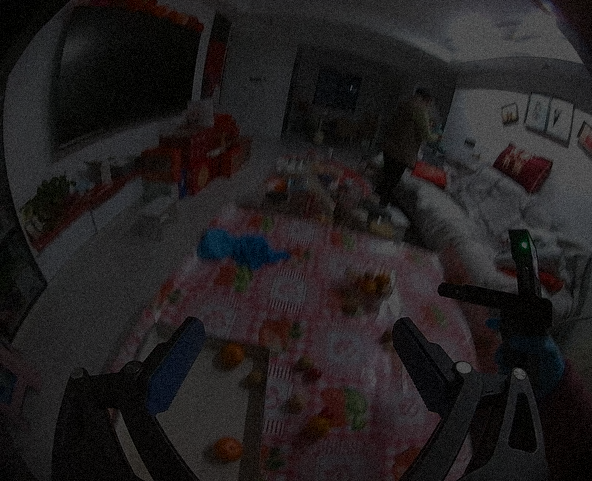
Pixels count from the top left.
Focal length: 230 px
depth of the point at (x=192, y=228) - 151 cm
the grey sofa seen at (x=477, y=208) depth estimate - 158 cm
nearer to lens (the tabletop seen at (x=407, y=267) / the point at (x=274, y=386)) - the point at (x=274, y=386)
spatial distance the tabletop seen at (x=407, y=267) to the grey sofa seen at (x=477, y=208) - 166 cm
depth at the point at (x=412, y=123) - 151 cm
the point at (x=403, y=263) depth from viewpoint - 66 cm
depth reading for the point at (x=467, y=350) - 42 cm
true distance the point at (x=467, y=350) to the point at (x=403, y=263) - 34 cm
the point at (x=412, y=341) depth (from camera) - 9 cm
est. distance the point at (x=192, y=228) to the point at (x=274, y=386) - 145 cm
